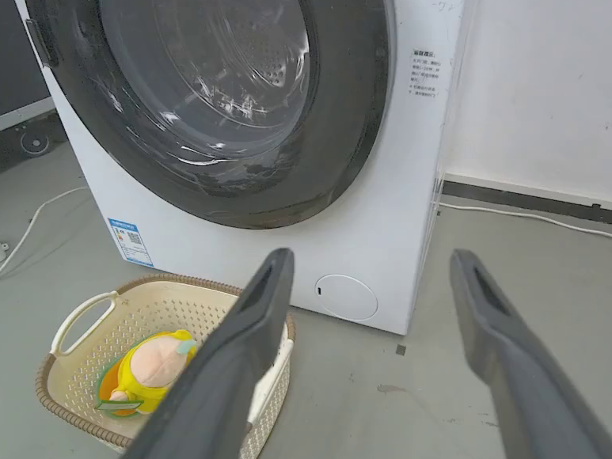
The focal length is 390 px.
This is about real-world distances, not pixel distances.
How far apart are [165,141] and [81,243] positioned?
1.734 ft

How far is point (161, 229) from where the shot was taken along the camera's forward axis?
2.438 feet

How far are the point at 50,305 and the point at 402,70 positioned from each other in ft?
2.624

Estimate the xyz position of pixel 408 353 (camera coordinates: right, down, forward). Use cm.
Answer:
(18.0, 21.9, 66.7)

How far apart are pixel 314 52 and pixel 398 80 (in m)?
0.093

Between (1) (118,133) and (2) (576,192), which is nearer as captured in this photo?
(1) (118,133)

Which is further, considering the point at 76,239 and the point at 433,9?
the point at 76,239

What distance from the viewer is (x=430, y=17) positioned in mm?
366

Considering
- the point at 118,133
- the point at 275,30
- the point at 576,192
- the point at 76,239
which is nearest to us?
the point at 275,30

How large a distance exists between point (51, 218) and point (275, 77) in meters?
0.843

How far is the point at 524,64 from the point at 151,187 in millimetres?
789

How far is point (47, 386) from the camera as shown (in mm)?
506

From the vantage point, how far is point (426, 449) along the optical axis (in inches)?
21.07

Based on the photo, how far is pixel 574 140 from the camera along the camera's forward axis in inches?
32.85

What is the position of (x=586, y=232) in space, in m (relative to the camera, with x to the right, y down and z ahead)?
(0.706, 0.005, 0.891)

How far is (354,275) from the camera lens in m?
0.614

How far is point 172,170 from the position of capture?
587 mm

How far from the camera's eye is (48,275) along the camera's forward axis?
2.931 feet

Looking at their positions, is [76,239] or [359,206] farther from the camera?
[76,239]

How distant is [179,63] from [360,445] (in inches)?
23.84

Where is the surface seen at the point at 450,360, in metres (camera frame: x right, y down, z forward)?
(0.251, 0.229, 0.649)

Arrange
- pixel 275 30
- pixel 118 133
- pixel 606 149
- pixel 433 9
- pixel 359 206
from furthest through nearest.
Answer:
1. pixel 606 149
2. pixel 118 133
3. pixel 359 206
4. pixel 275 30
5. pixel 433 9

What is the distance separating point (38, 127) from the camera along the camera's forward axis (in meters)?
1.359
